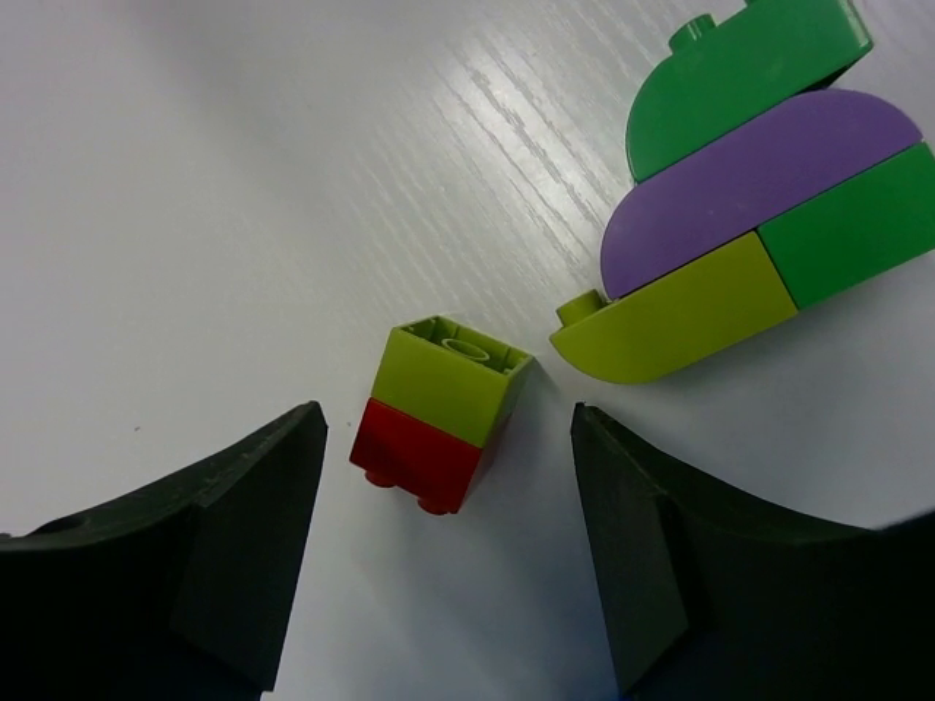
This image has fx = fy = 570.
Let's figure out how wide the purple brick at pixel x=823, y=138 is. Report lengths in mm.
Roughly 19 mm.

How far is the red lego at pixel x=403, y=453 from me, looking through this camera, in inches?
Roughly 6 in.

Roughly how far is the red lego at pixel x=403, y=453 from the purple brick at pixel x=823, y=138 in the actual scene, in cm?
Roughly 11 cm.

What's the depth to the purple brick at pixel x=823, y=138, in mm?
Roughly 107 mm.

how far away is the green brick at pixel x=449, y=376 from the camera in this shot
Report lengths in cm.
Roughly 14 cm.

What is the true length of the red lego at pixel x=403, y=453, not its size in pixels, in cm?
Roughly 3 cm.

